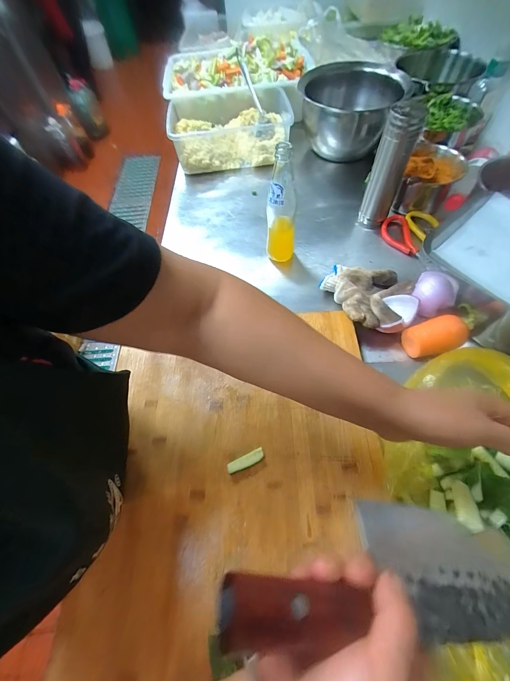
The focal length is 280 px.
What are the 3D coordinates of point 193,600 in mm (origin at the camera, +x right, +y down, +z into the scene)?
(-70, 294, 319)

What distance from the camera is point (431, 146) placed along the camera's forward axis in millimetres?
650

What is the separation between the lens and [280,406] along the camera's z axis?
1.347 feet

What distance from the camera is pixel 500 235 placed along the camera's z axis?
1.423 feet

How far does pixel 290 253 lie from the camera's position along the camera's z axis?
1.986 ft

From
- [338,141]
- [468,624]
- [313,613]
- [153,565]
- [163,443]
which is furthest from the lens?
[338,141]

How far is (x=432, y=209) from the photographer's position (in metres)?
0.64

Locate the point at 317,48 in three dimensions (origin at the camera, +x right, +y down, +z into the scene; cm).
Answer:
(22.8, -106.4, 103.1)

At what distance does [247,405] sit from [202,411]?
0.224ft

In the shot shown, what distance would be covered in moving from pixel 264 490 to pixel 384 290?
39.3cm

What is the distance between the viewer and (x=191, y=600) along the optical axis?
31.9 cm

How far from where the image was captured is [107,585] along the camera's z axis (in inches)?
12.85

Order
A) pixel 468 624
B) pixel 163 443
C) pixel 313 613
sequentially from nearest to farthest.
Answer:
pixel 313 613 → pixel 468 624 → pixel 163 443

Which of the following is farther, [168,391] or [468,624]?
[168,391]

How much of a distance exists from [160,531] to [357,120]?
839 millimetres

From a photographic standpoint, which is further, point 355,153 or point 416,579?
point 355,153

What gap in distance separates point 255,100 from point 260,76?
242 mm

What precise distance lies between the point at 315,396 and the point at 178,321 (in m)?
0.14

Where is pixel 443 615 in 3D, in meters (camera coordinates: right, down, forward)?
(0.132, 0.193, 0.199)

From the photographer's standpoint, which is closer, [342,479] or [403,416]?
[403,416]

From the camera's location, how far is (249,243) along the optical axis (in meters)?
0.63

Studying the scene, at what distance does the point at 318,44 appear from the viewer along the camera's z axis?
3.293 feet

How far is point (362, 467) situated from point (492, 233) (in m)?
0.41
